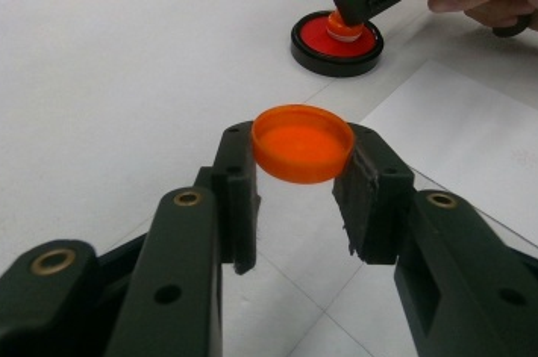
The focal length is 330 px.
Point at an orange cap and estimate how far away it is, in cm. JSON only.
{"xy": [302, 144], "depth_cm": 10.8}
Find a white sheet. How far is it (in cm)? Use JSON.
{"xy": [485, 161], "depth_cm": 19.6}
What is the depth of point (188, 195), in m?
0.08
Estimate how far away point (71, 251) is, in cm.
6.2
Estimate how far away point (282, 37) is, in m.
0.26
